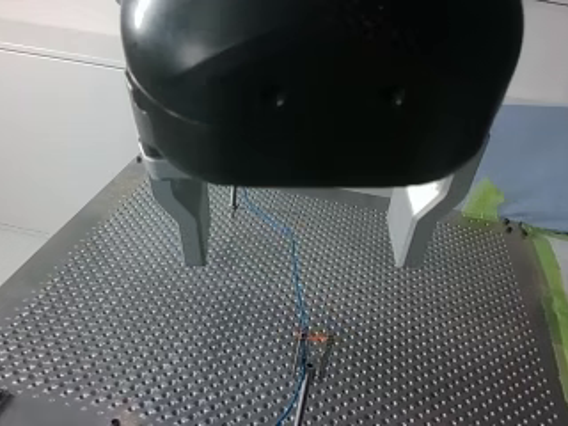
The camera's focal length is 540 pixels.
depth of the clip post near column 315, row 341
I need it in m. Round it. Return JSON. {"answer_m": 0.7}
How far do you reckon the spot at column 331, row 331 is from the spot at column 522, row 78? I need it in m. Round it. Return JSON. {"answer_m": 1.2}
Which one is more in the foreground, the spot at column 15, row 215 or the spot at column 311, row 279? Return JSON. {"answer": "spot at column 311, row 279"}
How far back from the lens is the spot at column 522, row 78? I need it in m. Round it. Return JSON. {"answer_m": 1.6}
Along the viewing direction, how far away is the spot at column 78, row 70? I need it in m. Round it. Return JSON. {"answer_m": 1.6}
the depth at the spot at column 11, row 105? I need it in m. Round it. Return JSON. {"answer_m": 1.7}
